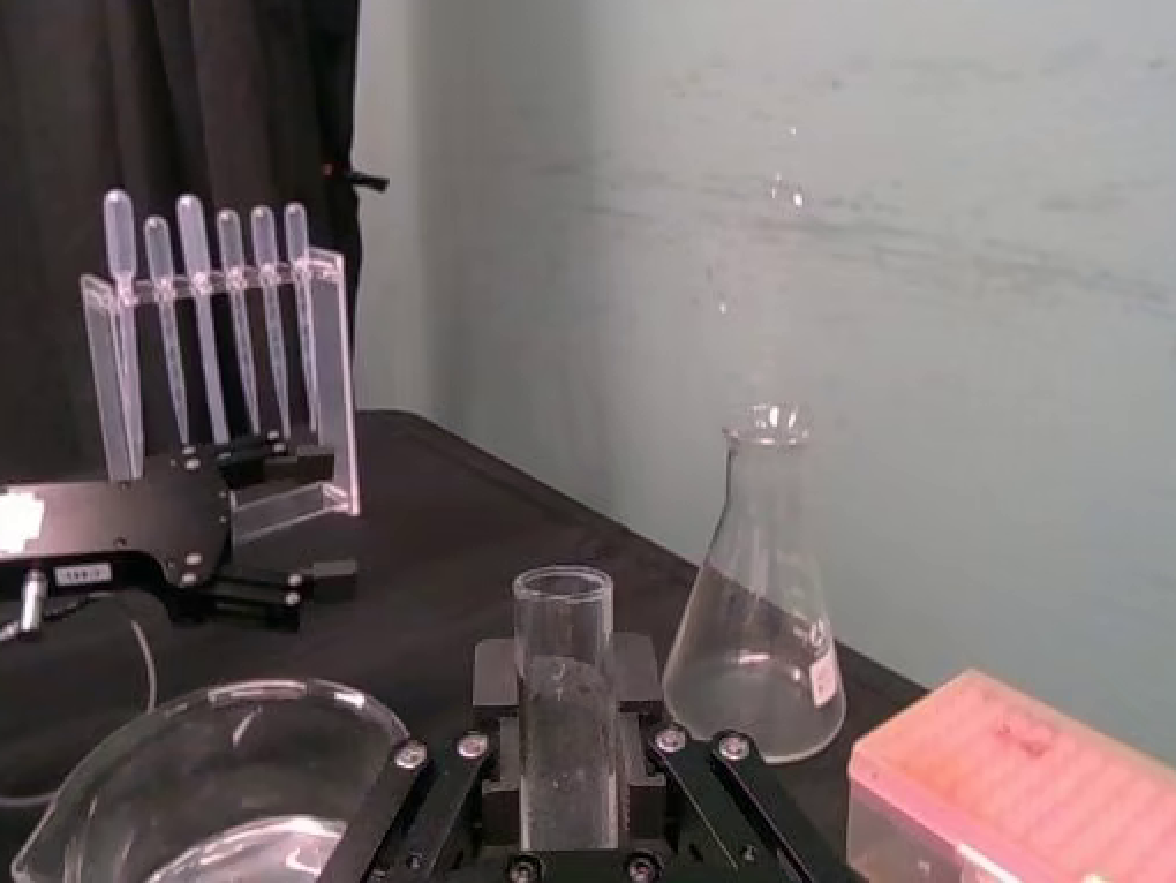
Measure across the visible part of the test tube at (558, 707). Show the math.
Real size ~ 1.6 cm
Edge pixels: (519, 709), (616, 706)
Size in the image = sqrt((616 - 519)**2 + (709 - 706)**2) = 97 px
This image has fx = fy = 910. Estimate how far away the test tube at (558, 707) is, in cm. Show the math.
Depth = focal length * real size / size in the image = 910 * 1.6 / 97 = 15.0 cm
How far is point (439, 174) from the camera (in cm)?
131.7
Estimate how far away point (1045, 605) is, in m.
0.677
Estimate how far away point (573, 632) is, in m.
0.154
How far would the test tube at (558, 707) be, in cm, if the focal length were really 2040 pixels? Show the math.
Depth = focal length * real size / size in the image = 2040 * 1.6 / 97 = 33.6 cm
